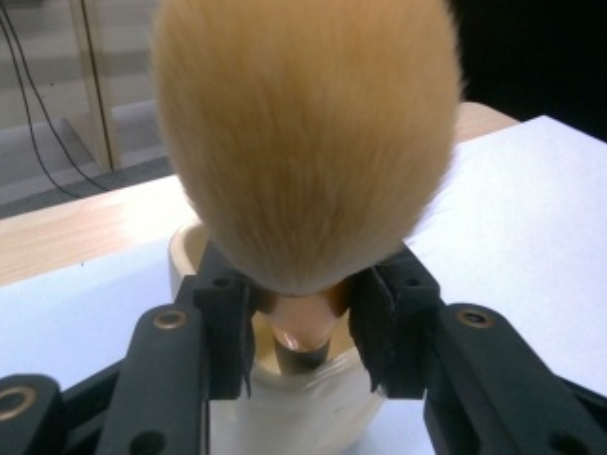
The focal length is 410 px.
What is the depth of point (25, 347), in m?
0.233
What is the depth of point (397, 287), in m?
0.075
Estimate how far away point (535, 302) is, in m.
0.295
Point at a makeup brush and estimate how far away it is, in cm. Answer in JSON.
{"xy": [308, 91], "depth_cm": 5.3}
